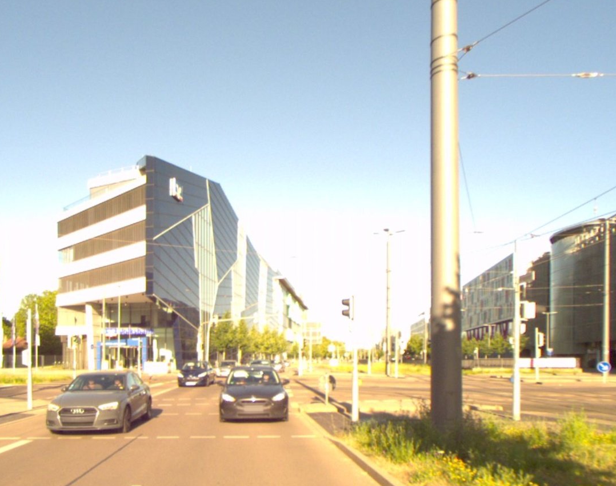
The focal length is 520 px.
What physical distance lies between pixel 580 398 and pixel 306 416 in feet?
45.4

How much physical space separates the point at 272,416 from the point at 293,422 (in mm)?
906

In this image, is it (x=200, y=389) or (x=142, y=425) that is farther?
(x=200, y=389)

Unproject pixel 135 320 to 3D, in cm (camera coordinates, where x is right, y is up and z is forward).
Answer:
(-2152, -915, 6107)

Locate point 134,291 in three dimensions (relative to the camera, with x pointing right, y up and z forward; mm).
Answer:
(-18499, -4783, 52588)

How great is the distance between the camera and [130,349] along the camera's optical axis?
6389 centimetres

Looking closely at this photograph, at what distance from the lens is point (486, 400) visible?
2128 cm

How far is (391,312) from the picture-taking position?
46.3 meters

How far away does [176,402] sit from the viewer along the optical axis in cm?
1916

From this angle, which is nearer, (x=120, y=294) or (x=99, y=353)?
(x=120, y=294)

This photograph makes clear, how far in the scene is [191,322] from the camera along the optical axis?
61.3m

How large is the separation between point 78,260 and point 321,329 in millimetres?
31741

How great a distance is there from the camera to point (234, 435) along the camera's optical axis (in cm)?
1098

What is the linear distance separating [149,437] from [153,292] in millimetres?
41349

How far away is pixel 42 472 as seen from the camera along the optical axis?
7.06 m

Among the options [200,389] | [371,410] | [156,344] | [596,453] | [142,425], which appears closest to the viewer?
[596,453]

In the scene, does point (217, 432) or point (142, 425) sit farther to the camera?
point (142, 425)

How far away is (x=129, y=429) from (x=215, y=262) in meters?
63.9

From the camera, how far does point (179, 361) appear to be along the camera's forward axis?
189ft

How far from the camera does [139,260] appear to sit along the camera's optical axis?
52856mm

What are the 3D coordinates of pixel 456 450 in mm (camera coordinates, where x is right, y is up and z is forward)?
(2064, -2954, 7446)

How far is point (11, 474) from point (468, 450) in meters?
6.77

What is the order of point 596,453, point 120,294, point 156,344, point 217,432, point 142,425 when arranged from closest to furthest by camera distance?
point 596,453, point 217,432, point 142,425, point 120,294, point 156,344
